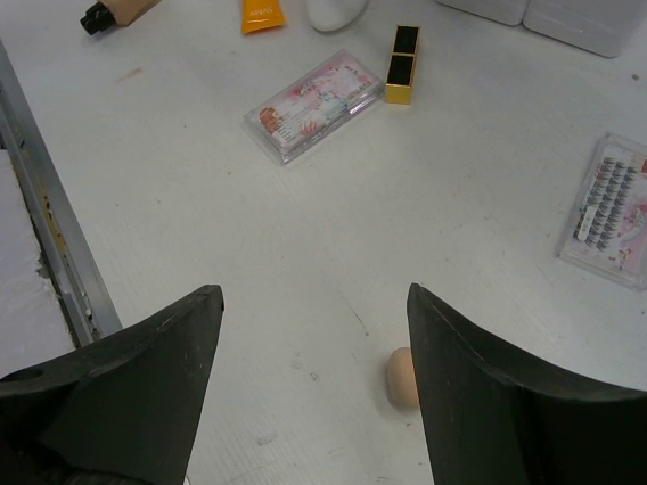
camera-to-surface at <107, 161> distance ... 16.4 in.
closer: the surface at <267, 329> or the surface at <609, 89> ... The surface at <267, 329>.
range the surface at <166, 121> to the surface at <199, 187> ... 3.4 in.
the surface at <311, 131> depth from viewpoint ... 15.2 in.
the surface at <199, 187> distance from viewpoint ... 15.5 in.
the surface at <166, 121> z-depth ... 16.9 in.
